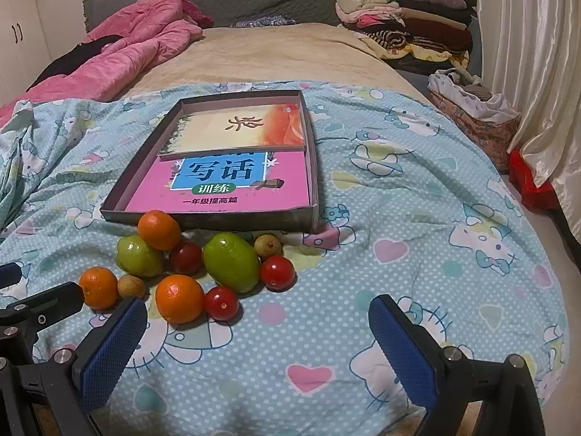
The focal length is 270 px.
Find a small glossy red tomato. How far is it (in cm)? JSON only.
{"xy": [278, 273], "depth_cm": 21.2}
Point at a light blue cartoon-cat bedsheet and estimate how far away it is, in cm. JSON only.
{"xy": [273, 395], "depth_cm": 15.7}
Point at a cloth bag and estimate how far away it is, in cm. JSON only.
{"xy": [471, 118], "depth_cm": 89.7}
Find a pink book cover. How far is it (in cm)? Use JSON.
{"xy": [232, 181], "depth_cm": 30.7}
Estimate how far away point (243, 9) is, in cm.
151.7
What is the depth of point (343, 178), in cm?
29.5
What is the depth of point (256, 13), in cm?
153.3
